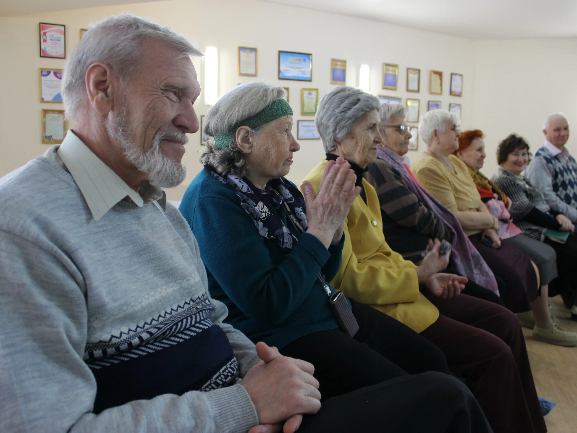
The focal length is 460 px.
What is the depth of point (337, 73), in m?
5.914
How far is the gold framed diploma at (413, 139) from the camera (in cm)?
677.3
